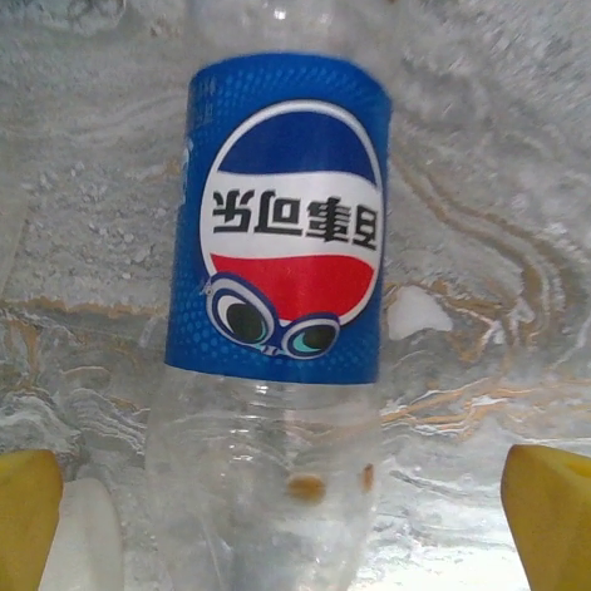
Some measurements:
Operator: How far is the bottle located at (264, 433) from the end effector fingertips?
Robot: 7.4 cm
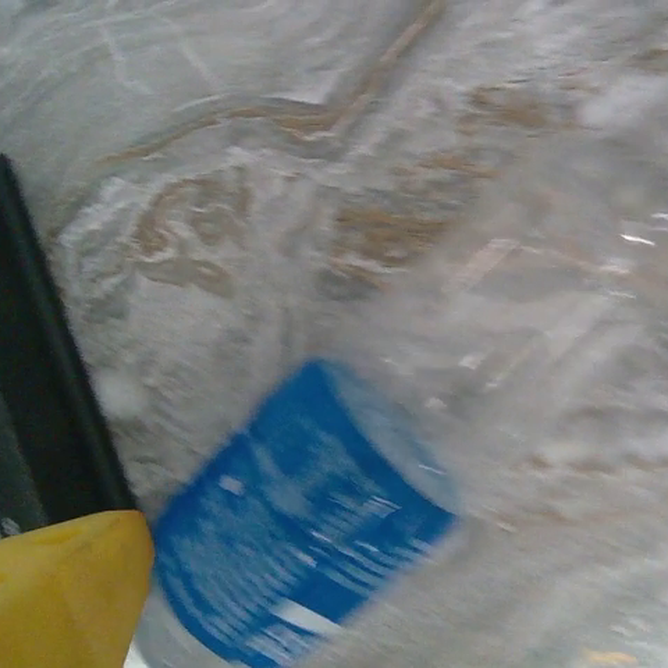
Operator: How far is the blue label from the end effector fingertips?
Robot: 5.1 cm
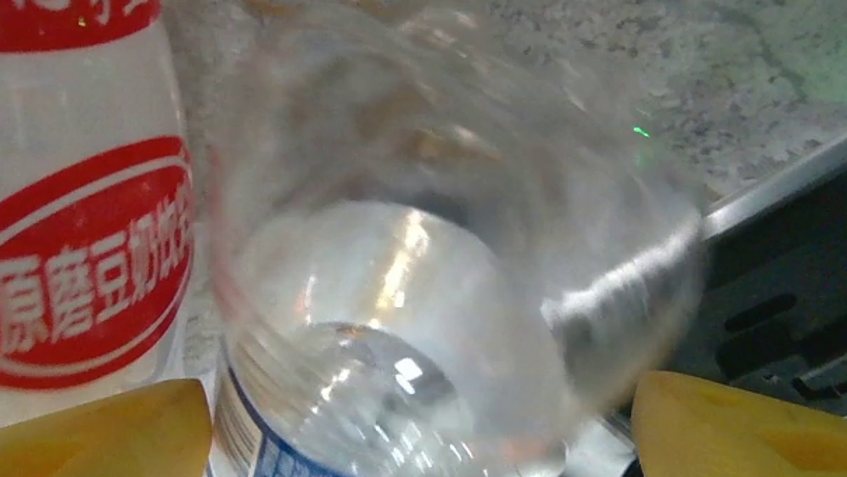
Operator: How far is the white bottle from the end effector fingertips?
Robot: 5.8 cm
